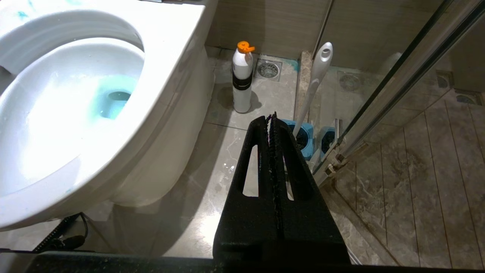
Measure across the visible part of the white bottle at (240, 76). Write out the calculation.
True span ≈ 5.7 cm
Edge pixels: (233, 76), (252, 77)
Span in the image = √((252 - 233)² + (77 - 76)²) = 19 px
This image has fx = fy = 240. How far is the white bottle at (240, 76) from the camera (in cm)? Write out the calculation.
Depth = focal length × true span / span in the image = 240 × 5.7 / 19 = 72.0 cm
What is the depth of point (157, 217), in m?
0.689
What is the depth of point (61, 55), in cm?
52.4
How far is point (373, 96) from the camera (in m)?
0.326
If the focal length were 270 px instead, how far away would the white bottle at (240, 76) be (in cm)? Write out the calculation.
Depth = focal length × true span / span in the image = 270 × 5.7 / 19 = 81.0 cm
